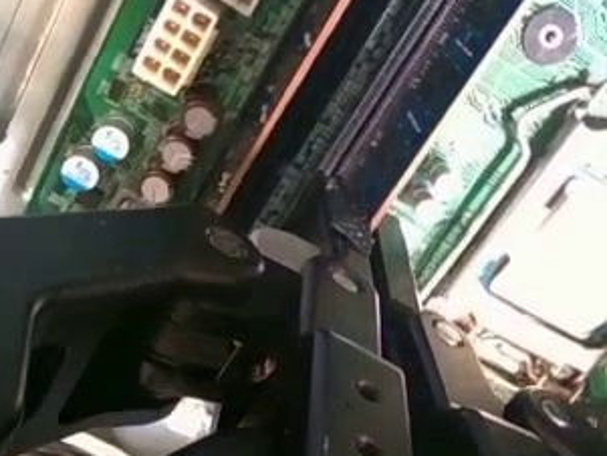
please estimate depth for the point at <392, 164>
16.4 centimetres
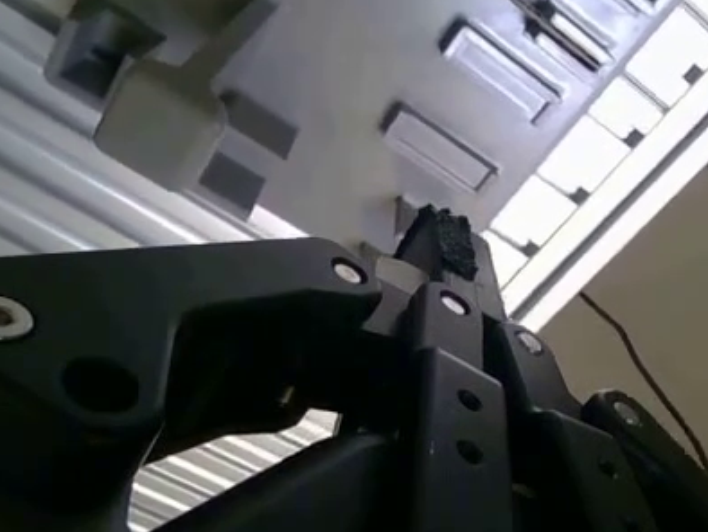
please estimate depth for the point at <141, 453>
7.1 centimetres
